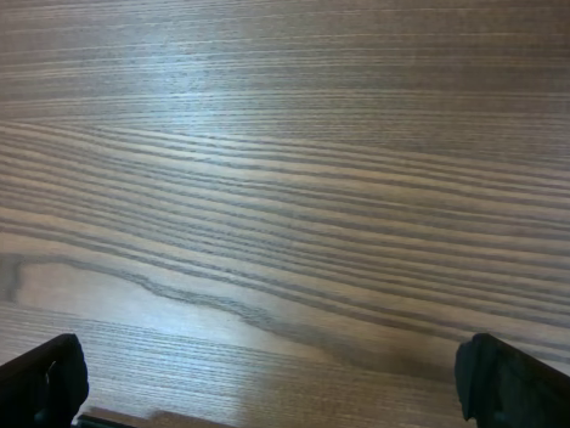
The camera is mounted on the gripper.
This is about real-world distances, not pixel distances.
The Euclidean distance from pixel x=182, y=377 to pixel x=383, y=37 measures 280 mm.
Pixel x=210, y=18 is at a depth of 275 mm.
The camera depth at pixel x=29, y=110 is 311 mm.
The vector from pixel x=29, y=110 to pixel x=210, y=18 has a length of 165 mm.
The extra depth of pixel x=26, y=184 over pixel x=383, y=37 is 64 mm.
